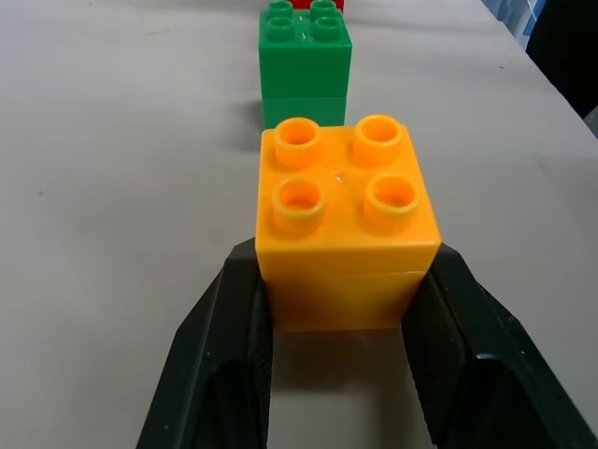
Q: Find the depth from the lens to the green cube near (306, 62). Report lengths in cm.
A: 12.2
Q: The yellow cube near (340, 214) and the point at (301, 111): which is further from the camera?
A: point at (301, 111)
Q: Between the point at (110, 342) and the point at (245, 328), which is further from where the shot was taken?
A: point at (110, 342)
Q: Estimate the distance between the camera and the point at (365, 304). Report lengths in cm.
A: 8.2
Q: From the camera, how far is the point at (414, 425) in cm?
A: 7.7
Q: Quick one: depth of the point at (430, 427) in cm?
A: 7.6
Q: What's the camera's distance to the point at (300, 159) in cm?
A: 7.6
